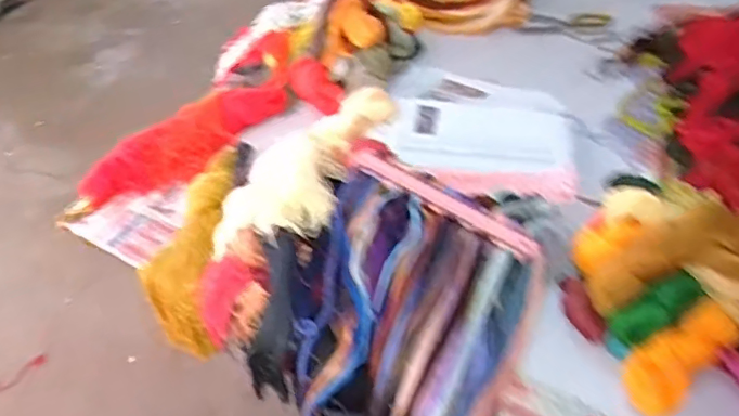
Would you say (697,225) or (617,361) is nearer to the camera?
(697,225)

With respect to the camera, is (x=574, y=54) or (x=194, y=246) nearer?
(x=194, y=246)

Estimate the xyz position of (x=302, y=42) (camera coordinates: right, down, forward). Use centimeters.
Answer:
(-12.9, -32.0, 116.2)

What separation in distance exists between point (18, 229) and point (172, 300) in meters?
1.092

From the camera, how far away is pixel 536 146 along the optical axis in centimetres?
100.9

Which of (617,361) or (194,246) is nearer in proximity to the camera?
(617,361)

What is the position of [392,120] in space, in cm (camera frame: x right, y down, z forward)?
(4.0, -15.2, 105.5)

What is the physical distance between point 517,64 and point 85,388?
4.110ft

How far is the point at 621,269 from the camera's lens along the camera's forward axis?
74.3 cm

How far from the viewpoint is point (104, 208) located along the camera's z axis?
3.440ft

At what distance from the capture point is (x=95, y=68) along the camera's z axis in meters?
2.404

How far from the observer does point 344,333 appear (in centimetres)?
79.8

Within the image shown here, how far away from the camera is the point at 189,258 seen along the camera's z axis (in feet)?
3.016

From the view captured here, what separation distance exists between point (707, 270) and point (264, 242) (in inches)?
22.29

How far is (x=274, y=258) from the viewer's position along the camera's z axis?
0.870 metres

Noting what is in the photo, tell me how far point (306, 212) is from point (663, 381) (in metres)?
0.517

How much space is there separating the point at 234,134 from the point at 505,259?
561mm

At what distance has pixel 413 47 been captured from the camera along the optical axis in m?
1.200

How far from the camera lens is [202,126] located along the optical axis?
111.6 cm

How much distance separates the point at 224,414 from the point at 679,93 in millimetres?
1107

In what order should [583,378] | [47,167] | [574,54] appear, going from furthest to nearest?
[47,167]
[574,54]
[583,378]

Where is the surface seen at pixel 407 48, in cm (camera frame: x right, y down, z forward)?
(7.6, -31.6, 119.1)

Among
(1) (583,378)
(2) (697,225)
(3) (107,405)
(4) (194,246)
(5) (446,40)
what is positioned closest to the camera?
(2) (697,225)
